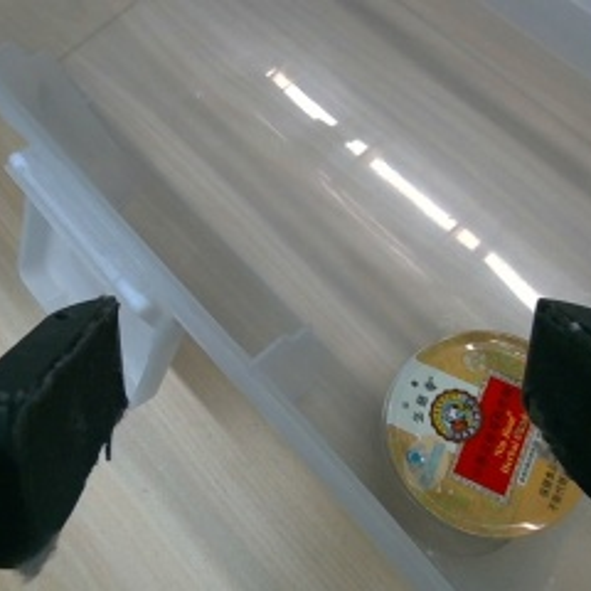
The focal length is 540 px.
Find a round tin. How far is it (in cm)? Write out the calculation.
Pixel: (478, 471)
Endpoints: (437, 342), (507, 534)
Span in pixels = sqrt((507 - 437)^2 + (534 - 342)^2) = 204 px
Physical span: about 6.5 cm
Depth = focal length * physical span / span in pixels = 540 * 6.5 / 204 = 17.2 cm
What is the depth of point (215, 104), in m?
0.26
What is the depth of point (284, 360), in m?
0.22
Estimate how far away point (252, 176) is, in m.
0.25
